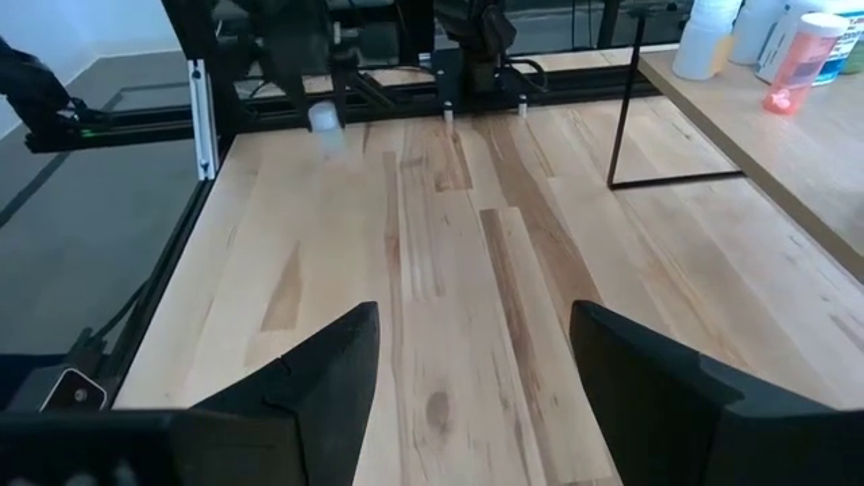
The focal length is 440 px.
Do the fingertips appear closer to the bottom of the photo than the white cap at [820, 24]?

yes

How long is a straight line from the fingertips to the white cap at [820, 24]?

approx. 34.0 cm

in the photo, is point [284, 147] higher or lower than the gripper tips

higher

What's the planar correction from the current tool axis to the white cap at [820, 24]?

23.9 cm to the right, 9.1 cm up

